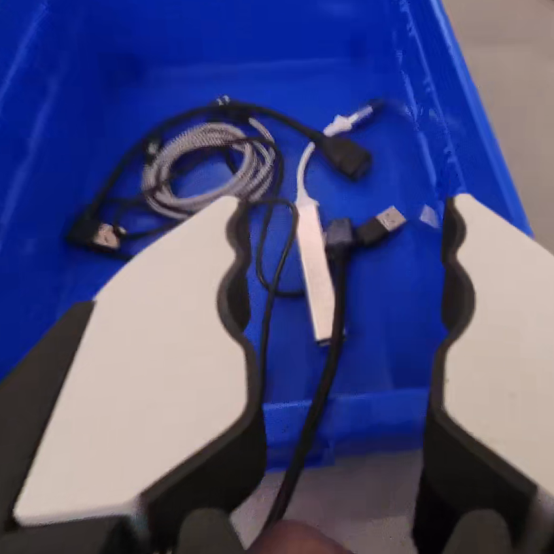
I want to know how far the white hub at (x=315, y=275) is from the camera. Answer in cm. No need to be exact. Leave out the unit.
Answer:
26
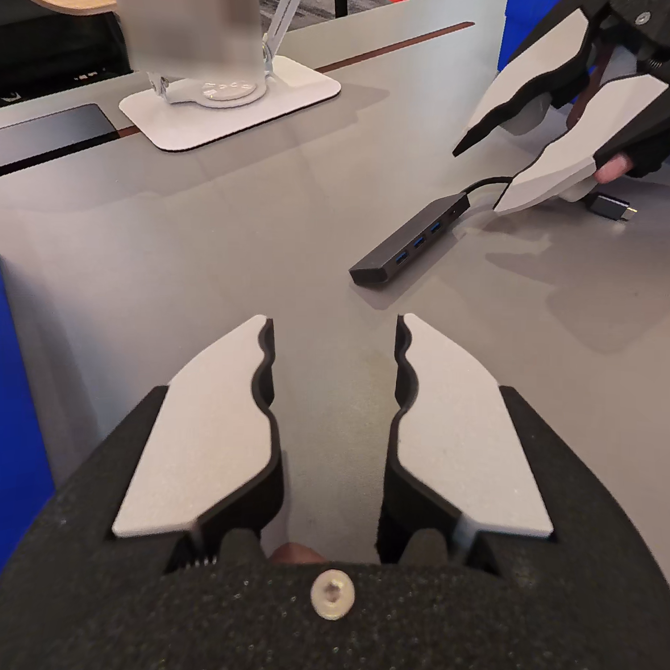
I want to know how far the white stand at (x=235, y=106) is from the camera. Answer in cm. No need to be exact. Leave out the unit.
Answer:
41
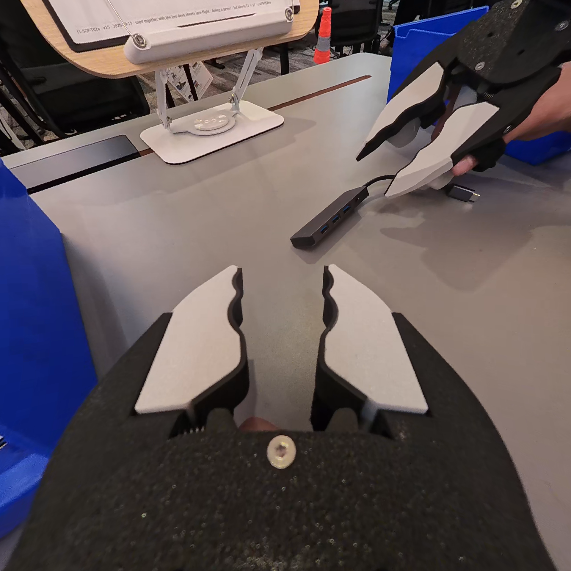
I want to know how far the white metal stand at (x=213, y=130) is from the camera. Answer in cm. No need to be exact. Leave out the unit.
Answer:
41
